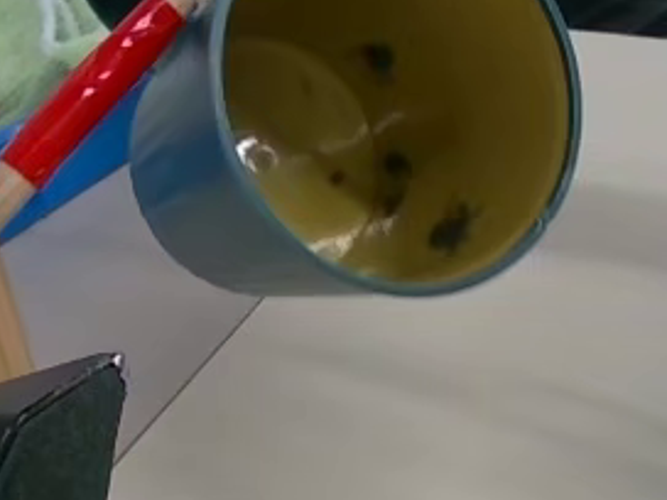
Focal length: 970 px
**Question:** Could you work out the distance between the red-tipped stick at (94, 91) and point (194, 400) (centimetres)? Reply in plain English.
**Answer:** Roughly 22.2 cm.

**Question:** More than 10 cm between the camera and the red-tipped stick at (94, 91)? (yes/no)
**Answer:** Yes.

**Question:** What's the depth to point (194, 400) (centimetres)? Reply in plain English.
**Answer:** The camera is 41.2 cm from point (194, 400).

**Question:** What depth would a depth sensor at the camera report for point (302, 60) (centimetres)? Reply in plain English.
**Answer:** Close to 24.1 cm.

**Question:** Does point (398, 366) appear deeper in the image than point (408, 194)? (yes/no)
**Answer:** Yes.

